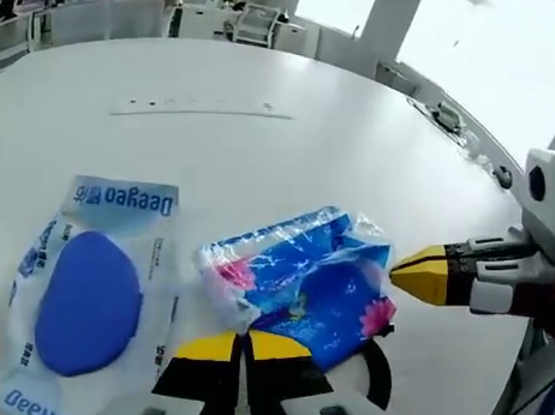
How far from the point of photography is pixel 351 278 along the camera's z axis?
173 millimetres

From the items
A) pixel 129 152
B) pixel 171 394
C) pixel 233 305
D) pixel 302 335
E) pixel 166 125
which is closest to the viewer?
pixel 171 394

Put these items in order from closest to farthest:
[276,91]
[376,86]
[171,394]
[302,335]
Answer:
[171,394], [302,335], [276,91], [376,86]

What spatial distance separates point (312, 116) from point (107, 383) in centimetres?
48.4

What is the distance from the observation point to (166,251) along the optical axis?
173mm

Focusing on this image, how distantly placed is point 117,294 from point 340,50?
155.4 centimetres

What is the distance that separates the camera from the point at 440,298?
135mm

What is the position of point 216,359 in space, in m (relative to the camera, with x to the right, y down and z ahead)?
(-0.020, 0.055, 0.078)

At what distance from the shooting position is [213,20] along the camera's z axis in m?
2.34

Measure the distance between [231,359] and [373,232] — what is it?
156mm

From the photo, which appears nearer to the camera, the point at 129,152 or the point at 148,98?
the point at 129,152

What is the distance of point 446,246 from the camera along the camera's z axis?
0.533 feet

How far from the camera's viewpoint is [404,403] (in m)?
0.15

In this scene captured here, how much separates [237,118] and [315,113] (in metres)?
0.18

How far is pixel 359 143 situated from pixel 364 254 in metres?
0.32

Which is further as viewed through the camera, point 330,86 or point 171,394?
point 330,86

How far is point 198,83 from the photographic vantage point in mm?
421

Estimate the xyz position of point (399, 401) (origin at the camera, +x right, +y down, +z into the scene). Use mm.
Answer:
(113, 161, 152)

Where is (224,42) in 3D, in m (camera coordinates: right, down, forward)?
(-0.171, -0.605, 0.767)

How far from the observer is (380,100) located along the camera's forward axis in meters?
0.83

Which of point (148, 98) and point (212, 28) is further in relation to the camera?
point (212, 28)

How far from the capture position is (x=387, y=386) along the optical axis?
147 mm

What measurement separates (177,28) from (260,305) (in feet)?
10.27
